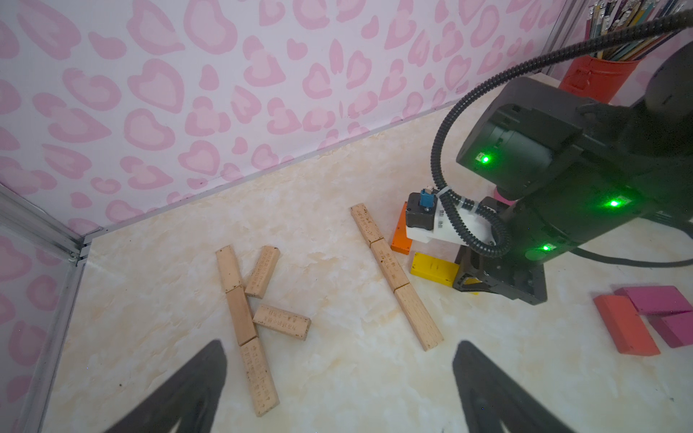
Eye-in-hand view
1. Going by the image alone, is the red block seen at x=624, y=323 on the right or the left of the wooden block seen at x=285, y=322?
right
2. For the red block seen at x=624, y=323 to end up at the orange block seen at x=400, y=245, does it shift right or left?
left
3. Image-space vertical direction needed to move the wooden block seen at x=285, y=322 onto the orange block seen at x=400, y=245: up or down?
up
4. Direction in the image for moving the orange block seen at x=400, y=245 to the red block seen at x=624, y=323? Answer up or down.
down
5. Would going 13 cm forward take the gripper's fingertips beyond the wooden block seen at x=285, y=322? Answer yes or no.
no
